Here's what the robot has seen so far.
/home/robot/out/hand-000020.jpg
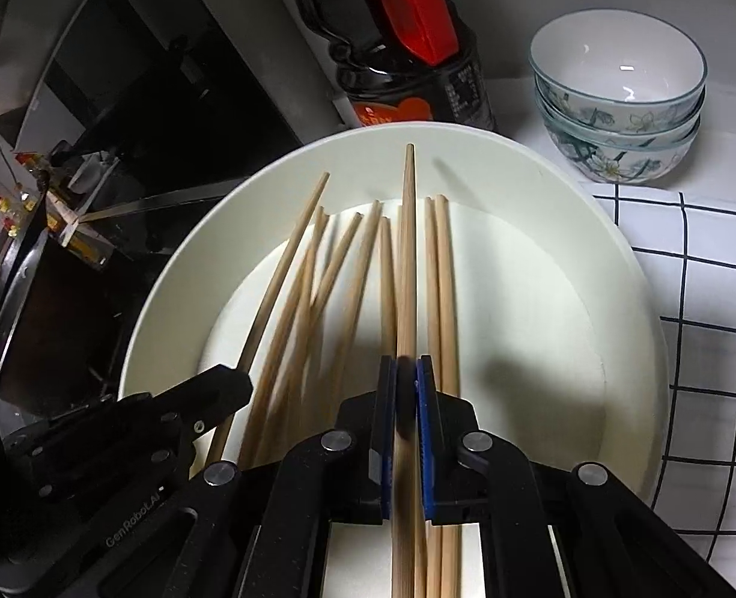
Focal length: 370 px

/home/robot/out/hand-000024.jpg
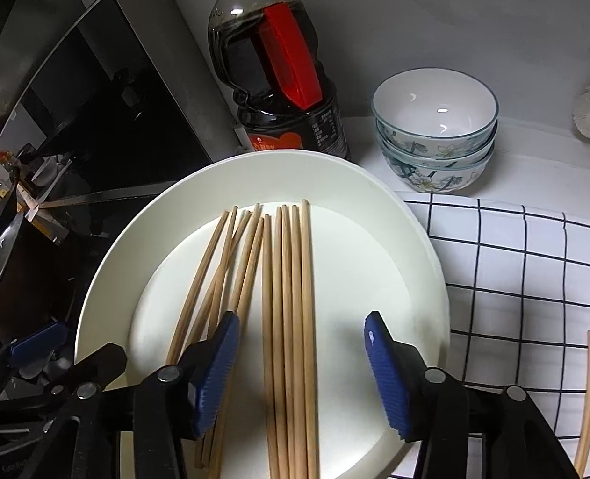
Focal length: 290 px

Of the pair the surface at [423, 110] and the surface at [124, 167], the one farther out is the surface at [124, 167].
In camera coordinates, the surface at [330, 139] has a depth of 11 inches.
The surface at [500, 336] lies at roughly 7 inches from the camera.
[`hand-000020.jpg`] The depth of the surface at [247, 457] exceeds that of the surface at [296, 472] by 5 inches.
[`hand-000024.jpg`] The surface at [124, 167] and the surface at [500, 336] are 21 inches apart.
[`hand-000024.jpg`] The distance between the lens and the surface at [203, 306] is 9 inches.
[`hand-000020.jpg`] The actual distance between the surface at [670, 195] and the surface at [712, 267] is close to 2 inches.
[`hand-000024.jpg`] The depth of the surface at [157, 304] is 10 inches.
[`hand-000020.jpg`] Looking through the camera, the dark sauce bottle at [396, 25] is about 7 inches away.
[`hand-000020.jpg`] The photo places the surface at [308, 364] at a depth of 8 inches.
